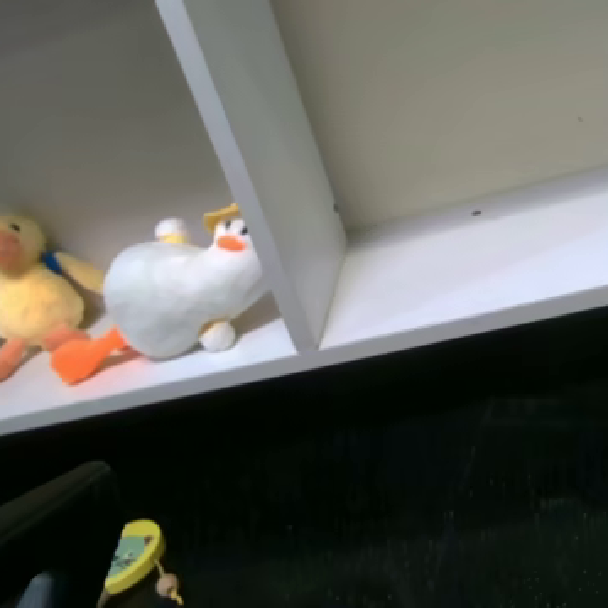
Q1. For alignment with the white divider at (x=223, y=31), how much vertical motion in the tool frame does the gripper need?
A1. 66 mm up

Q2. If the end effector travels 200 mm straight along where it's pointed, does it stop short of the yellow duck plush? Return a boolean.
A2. true

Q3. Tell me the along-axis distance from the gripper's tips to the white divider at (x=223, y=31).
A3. 243 mm

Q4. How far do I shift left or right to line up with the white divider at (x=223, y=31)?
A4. 87 mm left

